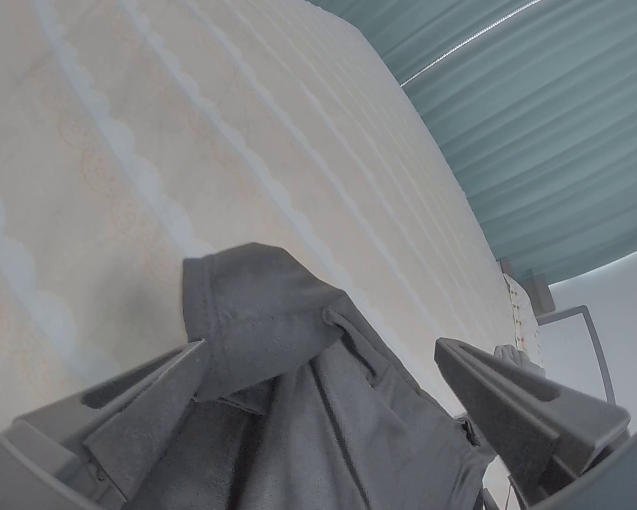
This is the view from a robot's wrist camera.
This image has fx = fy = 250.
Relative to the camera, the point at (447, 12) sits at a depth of 789mm.
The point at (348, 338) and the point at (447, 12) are 1532mm apart.
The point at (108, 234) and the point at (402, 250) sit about 295mm from each other.
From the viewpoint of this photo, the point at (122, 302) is 94mm away.
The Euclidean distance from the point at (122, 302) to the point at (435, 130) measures 1521mm.
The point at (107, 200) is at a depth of 97mm.
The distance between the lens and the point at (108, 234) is 95mm.
